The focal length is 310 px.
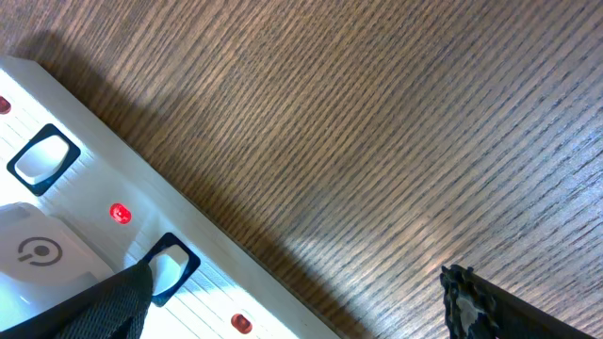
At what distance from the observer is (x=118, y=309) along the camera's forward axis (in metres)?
0.078

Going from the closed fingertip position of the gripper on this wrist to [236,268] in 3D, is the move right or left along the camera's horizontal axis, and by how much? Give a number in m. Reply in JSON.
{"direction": "left", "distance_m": 0.022}

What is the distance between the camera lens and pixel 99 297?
0.071m

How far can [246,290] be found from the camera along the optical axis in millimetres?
102

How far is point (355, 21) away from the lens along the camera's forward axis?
3.85 inches

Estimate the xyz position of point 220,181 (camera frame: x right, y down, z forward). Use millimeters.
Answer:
(-30, 5, 116)

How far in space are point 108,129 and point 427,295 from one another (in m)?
0.134

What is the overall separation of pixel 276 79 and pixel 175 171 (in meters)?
0.053

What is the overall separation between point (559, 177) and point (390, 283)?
6.4 cm

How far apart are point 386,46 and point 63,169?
112mm

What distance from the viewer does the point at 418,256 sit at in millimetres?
108

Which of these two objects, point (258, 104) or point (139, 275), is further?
point (258, 104)

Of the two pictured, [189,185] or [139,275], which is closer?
[139,275]

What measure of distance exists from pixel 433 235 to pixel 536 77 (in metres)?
0.058

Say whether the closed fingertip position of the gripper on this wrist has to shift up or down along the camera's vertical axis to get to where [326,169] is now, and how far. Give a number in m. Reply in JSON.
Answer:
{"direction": "up", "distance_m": 0.035}

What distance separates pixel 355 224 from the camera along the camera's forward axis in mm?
110

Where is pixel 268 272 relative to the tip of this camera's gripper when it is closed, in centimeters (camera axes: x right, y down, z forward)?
(-1.2, 0.5, 2.2)

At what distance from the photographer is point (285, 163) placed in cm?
11.1

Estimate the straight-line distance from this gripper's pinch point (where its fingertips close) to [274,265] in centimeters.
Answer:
2.6

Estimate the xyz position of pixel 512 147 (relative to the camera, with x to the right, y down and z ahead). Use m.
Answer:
(0.068, -0.007, 0.096)

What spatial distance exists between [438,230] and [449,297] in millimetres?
22

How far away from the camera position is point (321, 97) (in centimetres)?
10.4

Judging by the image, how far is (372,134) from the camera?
0.338 ft

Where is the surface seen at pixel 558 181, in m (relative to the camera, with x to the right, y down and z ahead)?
(0.082, 0.004, 0.095)

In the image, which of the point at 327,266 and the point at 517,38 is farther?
the point at 327,266
